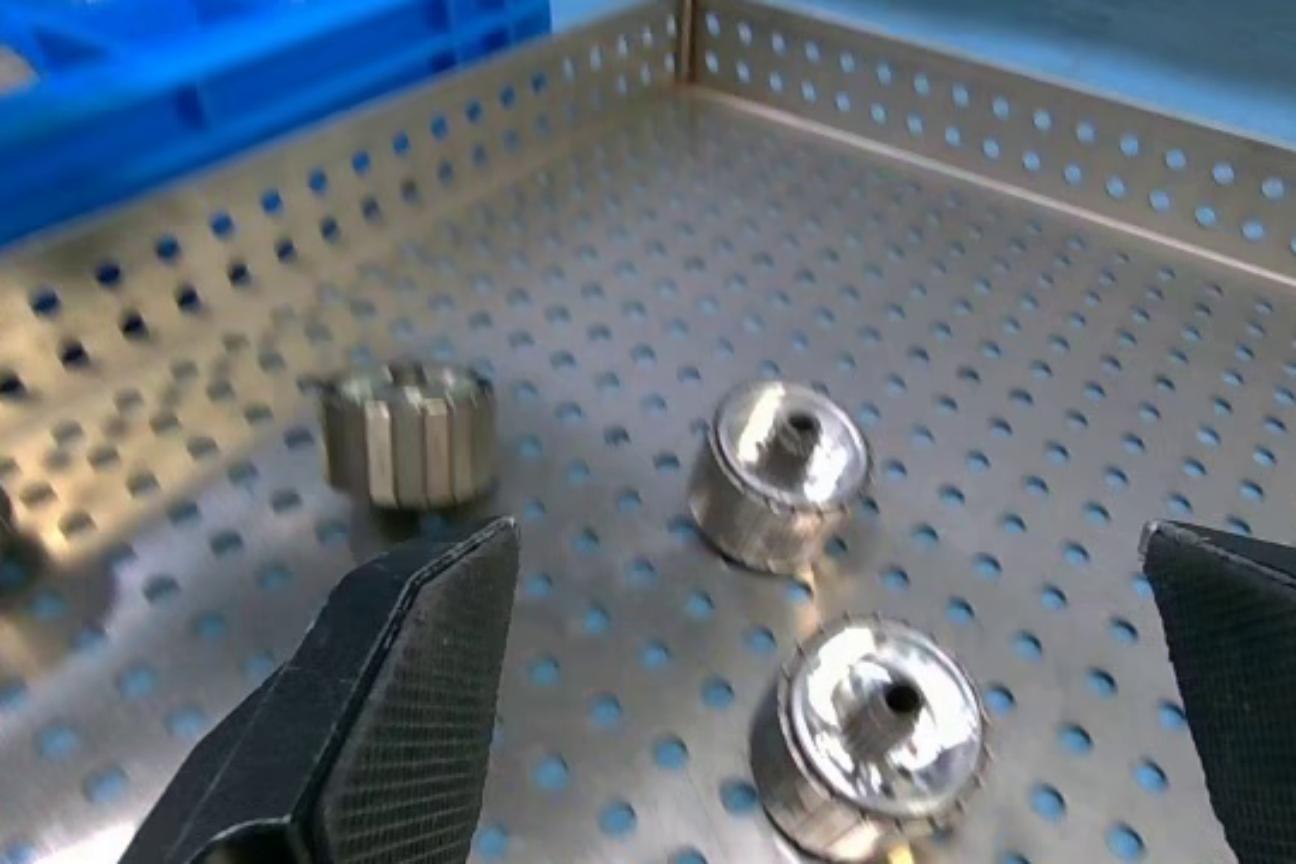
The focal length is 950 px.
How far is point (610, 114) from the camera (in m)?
0.349
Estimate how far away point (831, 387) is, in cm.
24.3
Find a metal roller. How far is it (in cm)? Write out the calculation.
Pixel: (406, 426)
Endpoints: (325, 435), (495, 435)
Span in pixels = 495 - 325 = 170 px
Real span ≈ 3.4 cm
Depth = focal length · real span / span in pixels = 950 · 3.4 / 170 = 19.0 cm
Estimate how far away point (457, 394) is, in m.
0.193
